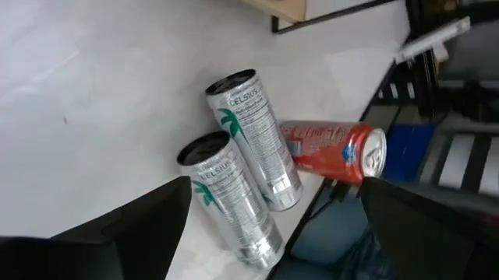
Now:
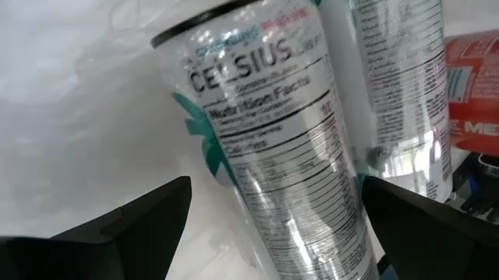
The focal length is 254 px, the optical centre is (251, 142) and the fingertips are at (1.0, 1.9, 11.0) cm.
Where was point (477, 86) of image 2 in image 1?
[302, 150]
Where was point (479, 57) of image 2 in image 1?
[302, 138]
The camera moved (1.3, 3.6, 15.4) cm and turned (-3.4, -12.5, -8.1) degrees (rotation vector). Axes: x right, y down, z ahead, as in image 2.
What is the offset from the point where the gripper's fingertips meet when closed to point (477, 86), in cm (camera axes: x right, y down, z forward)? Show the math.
Match in image 1: (302, 150)
Lens distortion: small
Without the rotation = (302, 150) rotated by (3.4, 12.5, 8.1) degrees = (362, 147)
Shift in x = 362 - 477 = -115 px
Pixels from centre = 362 - 251 = 111 px
Depth = (focal length * move right - pixels from centre * move ahead) / shift = (254 * 1.3 - 111 * 15.4) / (-115) = (330.2 - 1709.4) / (-115) = -1379.2 / (-115) = 12.0 cm
Right of the camera = (x - centre x) * depth / focal length = (477 - 251) * 12.0 / 254 = 10.7 cm
Down from the camera = (y - centre y) * depth / focal length = (86 - 142) * 12.0 / 254 = -2.6 cm
From the fingertips = (right, down, depth) - fingertips = (10.7, -2.6, 12.0) - (1.0, 1.9, 11.0) = (9.7, -4.5, 1.0) cm
Between the fingers? no
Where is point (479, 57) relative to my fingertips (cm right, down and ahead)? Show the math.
Match in image 1: (302, 138)
Lens distortion: small
Without the rotation = (302, 138) rotated by (3.4, 12.5, 8.1) degrees = (364, 134)
Shift in x = 364 - 479 = -115 px
Pixels from centre = 364 - 251 = 113 px
Depth = (focal length * move right - pixels from centre * move ahead) / shift = (254 * 1.3 - 113 * 15.4) / (-115) = (330.2 - 1740.2) / (-115) = -1410 / (-115) = 12.3 cm
Right of the camera ≈ 11.2 cm
Down from the camera ≈ -4.2 cm
From the fingertips = (right, down, depth) - fingertips = (11.2, -4.2, 12.3) - (1.0, 1.9, 11.0) = (10.2, -6.1, 1.3) cm
Between the fingers? no
